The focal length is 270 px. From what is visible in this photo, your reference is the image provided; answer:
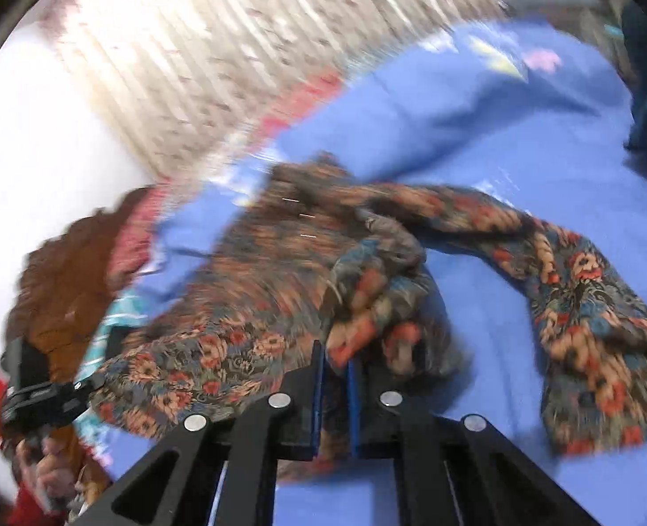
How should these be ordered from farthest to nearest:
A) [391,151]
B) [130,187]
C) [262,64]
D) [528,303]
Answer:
[130,187]
[262,64]
[391,151]
[528,303]

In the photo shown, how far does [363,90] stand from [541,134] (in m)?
0.32

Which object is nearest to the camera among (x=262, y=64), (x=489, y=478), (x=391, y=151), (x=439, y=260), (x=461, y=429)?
(x=489, y=478)

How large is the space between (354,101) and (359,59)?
0.25m

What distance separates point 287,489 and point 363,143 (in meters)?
0.48

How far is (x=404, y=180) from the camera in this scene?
0.42 m

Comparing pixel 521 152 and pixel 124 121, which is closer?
pixel 521 152

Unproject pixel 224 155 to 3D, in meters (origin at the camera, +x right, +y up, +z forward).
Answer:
(-0.274, 0.300, 0.681)

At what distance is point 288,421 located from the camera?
0.239 ft

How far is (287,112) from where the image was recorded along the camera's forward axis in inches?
24.16

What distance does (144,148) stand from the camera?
1.21 m

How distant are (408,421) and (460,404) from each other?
0.13 meters

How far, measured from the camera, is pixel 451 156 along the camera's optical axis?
1.259 feet

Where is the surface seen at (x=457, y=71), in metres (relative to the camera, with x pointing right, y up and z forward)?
(0.211, 0.317, 0.322)

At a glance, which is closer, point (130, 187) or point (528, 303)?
point (528, 303)

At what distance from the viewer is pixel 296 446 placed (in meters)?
0.06

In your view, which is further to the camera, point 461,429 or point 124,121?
point 124,121

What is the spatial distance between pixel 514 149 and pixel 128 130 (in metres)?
1.72

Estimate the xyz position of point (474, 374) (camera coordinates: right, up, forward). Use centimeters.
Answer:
(11.5, -8.4, 17.3)

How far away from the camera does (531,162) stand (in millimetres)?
266

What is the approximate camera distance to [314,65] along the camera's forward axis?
0.93 meters

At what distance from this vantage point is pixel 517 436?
0.12 meters

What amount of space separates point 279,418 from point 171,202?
37.84 inches
